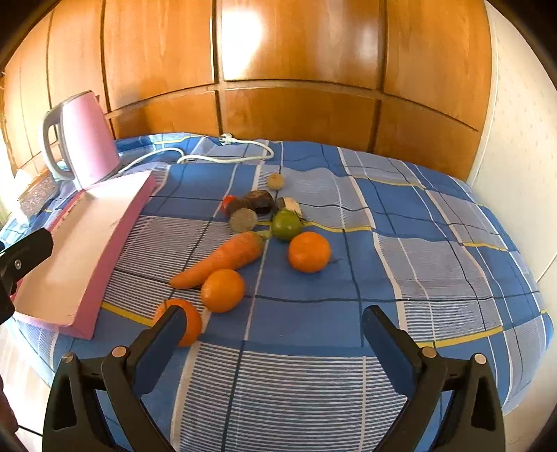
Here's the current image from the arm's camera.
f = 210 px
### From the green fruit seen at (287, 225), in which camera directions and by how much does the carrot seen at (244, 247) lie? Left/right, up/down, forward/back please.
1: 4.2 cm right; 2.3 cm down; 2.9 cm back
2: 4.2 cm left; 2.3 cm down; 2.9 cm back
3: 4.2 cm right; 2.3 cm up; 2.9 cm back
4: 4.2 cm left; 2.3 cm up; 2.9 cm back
2

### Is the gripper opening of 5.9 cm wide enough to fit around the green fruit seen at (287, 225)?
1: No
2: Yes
2

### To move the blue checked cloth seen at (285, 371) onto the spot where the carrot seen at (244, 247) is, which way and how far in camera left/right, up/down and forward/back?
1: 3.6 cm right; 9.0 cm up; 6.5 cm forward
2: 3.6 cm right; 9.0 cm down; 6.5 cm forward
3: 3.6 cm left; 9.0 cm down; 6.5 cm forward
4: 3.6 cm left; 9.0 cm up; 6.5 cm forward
4

